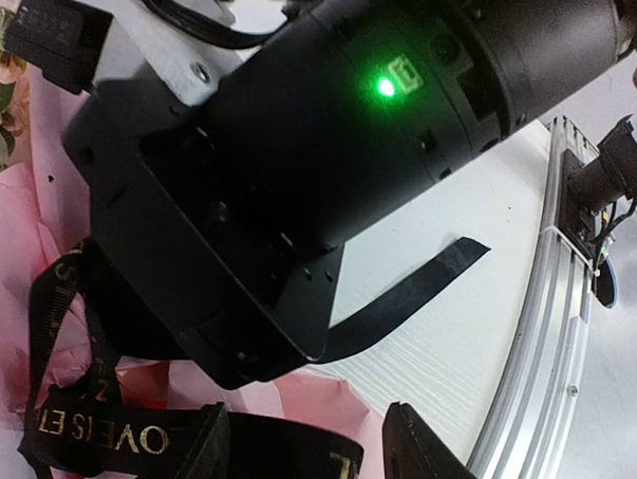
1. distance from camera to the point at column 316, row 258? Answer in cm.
8.8 cm
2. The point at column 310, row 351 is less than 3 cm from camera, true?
nope
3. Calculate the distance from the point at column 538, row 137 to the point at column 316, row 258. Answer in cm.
53.3 cm
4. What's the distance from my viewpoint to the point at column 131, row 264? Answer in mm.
57 mm
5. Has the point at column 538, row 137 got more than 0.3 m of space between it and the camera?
yep
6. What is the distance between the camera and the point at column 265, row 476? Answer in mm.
81 mm
